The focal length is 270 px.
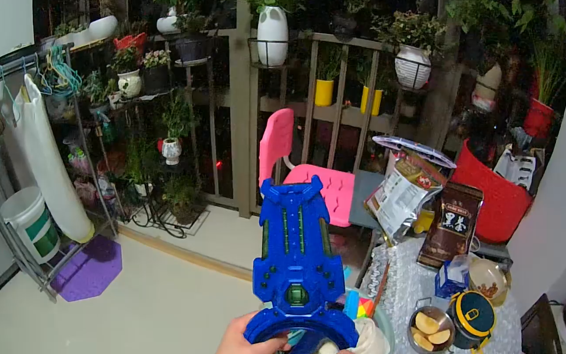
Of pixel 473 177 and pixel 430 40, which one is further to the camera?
pixel 473 177

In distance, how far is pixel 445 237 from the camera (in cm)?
70.9

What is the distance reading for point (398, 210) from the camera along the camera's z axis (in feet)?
2.712

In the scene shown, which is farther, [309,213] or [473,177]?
[473,177]

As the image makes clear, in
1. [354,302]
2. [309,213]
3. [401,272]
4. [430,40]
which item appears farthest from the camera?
[430,40]

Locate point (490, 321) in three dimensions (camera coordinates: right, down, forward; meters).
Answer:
(0.532, 0.340, 0.455)

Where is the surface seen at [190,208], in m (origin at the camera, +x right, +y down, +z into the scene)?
(-0.529, 0.174, 1.482)

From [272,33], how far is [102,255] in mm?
1536

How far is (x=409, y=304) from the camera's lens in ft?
2.019

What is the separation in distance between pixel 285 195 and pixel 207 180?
1433 mm

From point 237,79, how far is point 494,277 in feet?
4.421

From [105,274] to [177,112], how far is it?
40.02 inches

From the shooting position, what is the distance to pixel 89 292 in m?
1.114

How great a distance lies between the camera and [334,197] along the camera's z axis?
1.147 m

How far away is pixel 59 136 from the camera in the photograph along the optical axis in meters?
1.401

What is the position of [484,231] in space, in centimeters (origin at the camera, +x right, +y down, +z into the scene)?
(81.0, 19.2, 84.6)

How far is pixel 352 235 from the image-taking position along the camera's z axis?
1.408 meters

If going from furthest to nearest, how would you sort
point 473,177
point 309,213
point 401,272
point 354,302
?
point 473,177 → point 401,272 → point 354,302 → point 309,213

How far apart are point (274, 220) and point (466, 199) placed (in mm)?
761

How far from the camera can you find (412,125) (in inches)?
44.63

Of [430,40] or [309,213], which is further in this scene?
[430,40]

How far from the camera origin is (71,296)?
3.474ft

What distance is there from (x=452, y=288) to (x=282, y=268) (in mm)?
610
